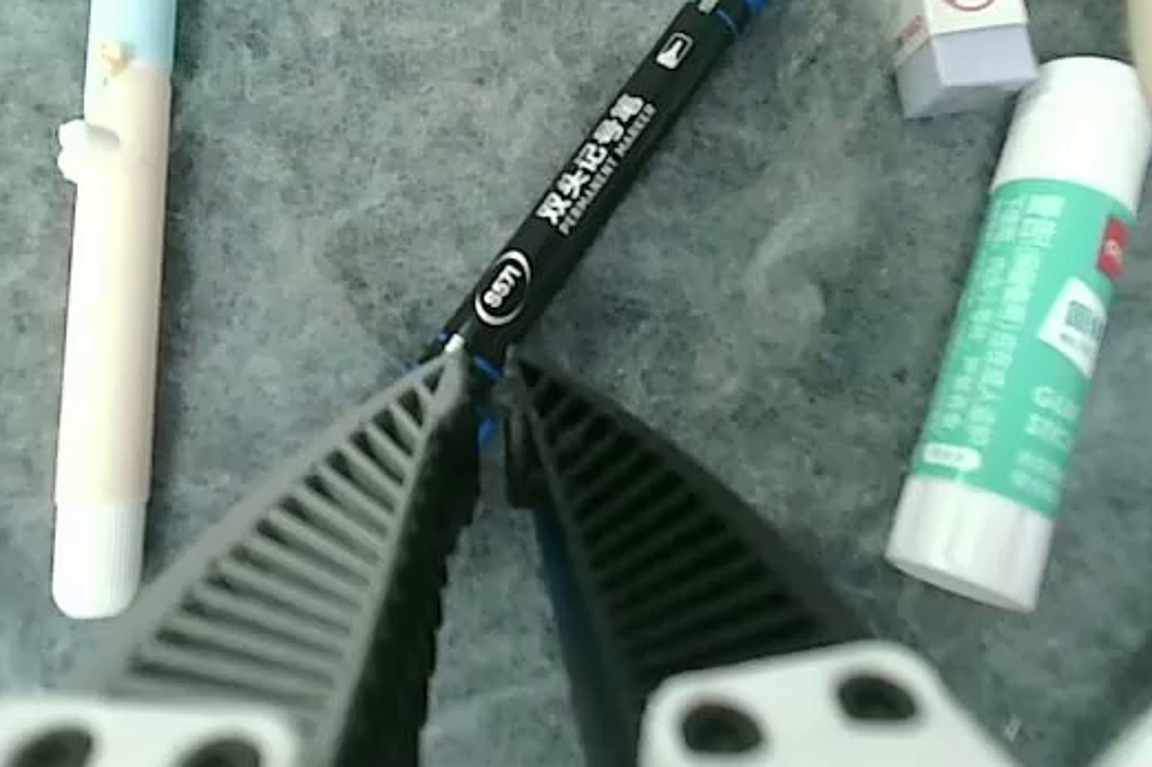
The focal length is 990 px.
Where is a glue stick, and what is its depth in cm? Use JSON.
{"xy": [980, 500], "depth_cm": 14.3}
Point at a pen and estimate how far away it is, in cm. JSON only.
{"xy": [116, 146], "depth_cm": 15.1}
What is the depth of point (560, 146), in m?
0.16
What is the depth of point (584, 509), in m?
0.10
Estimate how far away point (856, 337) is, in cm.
16.3
